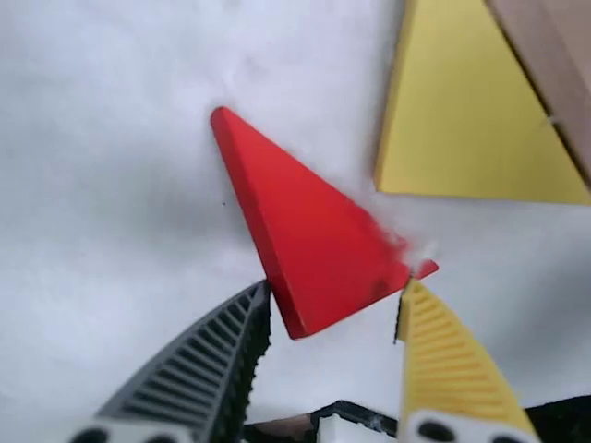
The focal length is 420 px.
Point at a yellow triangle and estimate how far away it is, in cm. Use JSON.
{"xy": [468, 133], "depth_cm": 12.1}
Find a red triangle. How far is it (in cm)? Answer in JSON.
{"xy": [288, 217], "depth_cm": 11.9}
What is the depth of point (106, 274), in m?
0.160
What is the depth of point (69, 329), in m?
0.178
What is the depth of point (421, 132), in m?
0.120
